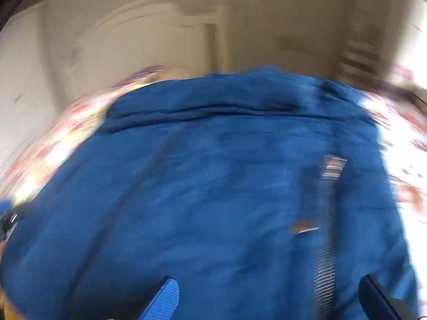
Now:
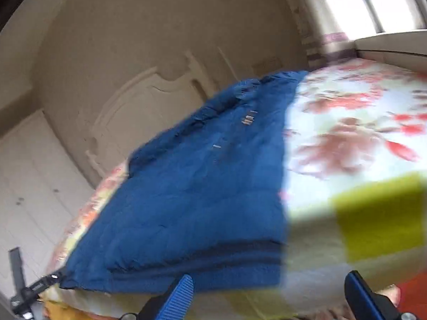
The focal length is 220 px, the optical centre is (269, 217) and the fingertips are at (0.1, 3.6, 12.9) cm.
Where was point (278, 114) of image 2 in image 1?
[379, 188]
